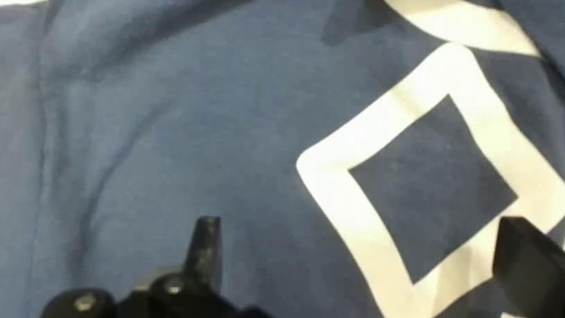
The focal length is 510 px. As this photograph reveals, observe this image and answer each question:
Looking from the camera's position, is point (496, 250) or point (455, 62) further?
point (455, 62)

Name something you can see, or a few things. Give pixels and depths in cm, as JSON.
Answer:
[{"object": "shirt", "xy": [200, 127], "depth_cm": 18.5}]

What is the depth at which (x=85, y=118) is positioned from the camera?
183 mm

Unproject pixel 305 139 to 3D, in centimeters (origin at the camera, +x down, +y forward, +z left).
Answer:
(-0.7, 18.8, -0.8)

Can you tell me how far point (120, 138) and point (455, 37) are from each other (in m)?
0.13

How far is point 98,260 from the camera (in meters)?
0.18

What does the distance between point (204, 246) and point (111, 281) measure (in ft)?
0.22

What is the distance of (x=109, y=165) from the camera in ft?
0.60

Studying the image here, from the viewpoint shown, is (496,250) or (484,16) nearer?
(496,250)

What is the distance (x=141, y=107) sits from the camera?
18.5cm

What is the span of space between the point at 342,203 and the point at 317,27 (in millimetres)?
66

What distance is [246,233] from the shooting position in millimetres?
184

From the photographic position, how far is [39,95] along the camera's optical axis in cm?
18.4

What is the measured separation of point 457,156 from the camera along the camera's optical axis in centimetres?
18.9

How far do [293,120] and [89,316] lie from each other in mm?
107

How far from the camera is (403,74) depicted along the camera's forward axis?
19.1cm

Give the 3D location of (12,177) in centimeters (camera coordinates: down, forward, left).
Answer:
(0.7, 18.4, 10.1)
